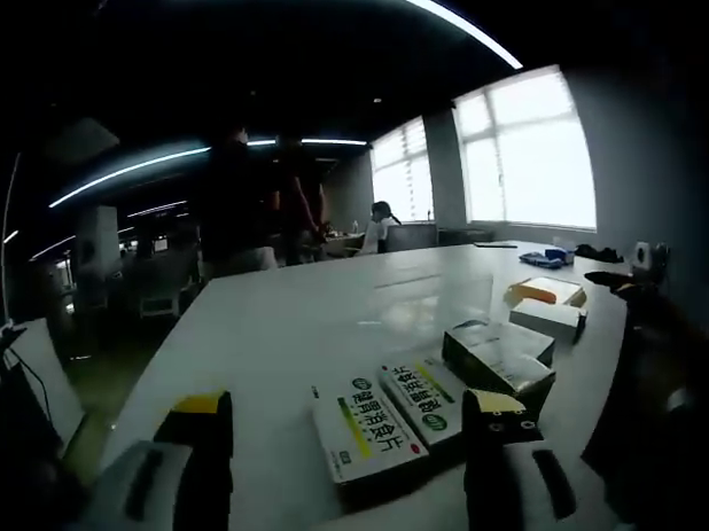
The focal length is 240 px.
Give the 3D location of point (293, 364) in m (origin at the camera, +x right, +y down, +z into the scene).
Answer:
(-0.083, 0.132, 0.299)

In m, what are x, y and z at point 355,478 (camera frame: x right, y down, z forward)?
(0.000, 0.124, 0.101)

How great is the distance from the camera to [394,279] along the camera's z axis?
2.418ft

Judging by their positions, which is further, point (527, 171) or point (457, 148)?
point (457, 148)

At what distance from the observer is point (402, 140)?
159.92 inches

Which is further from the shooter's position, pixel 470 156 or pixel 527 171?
pixel 470 156

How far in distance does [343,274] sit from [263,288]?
0.285 meters

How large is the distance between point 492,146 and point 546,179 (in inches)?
34.19

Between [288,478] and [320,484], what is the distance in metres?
0.026

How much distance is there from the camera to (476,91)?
7.586ft

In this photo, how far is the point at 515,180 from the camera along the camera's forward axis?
2.268m

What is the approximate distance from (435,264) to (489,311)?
531 millimetres

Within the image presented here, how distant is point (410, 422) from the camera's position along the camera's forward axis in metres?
0.149

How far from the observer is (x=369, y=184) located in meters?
5.378

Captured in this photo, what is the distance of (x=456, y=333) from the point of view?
0.235 metres

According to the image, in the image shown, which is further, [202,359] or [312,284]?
[312,284]

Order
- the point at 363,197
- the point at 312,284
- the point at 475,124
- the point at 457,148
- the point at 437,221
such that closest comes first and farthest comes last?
the point at 312,284 < the point at 475,124 < the point at 457,148 < the point at 437,221 < the point at 363,197

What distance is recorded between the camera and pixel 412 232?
220.4cm

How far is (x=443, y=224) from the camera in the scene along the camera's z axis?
138.29 inches

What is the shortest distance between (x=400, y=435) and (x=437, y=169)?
385.4 centimetres

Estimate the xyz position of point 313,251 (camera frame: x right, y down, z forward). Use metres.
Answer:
(-0.289, -0.098, 1.703)

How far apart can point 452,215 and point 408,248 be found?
1553mm

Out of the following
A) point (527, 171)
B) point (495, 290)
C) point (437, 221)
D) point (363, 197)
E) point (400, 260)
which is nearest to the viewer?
point (495, 290)
